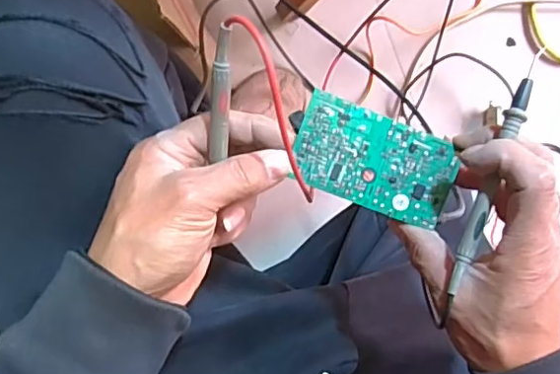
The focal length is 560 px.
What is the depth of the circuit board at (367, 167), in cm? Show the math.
Endpoints: (293, 125), (452, 188)
Actual span ≈ 10.5 cm
Span in pixels = √((452 - 293)² + (188 - 125)²) = 171 px
Depth = focal length × actual span / span in pixels = 560 × 10.5 / 171 = 34.4 cm
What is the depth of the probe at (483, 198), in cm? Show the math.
Endpoints: (536, 52), (452, 297)
Actual span ≈ 14.6 cm
Span in pixels = √((536 - 452)² + (297 - 52)²) = 259 px
Depth = focal length × actual span / span in pixels = 560 × 14.6 / 259 = 31.6 cm
